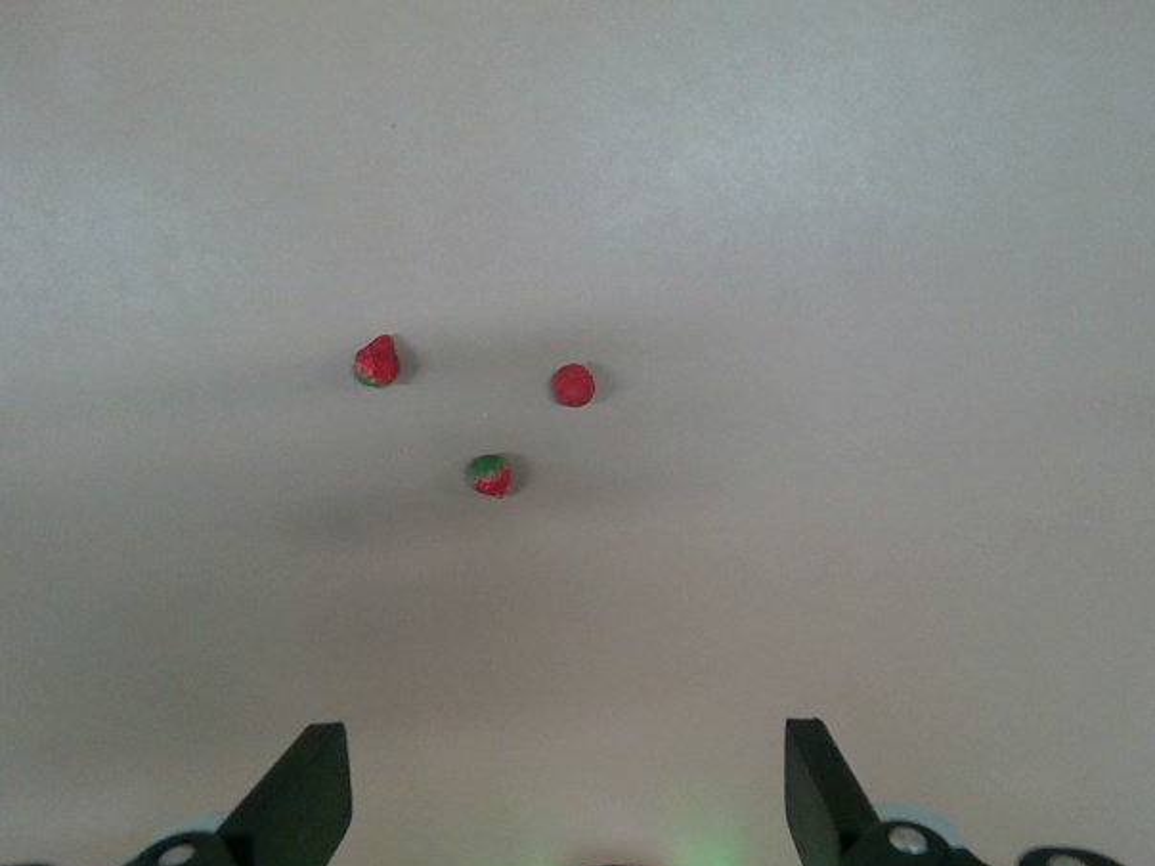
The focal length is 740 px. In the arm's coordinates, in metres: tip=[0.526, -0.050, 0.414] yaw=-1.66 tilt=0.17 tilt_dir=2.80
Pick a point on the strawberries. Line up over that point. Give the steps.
Strawberries: pixel (377, 358)
Spot straight below the gripper: (619, 387)
Offset right in the picture ≈ -0.176 m
Offset up in the picture ≈ 0.027 m
Picture right, in the arm's axes = (cos(yaw), sin(yaw)) = (cos(-1.66), sin(-1.66)) = (-0.089, -0.996)
Picture up, in the arm's axes = (-sin(yaw), cos(yaw)) = (0.996, -0.089)
Move = offset right * picture right + offset up * picture up = -0.176 * (-0.089, -0.996) + 0.027 * (0.996, -0.089) = (0.043, 0.173) m
Target = tip + move = (0.526, -0.050) + (0.043, 0.173) = (0.569, 0.123) m
Distance to move = sqrt(0.043^2 + 0.173^2) = 0.178 m
Lined up before moving (within 0.02 m)? 0.178 >= 0.02, so no
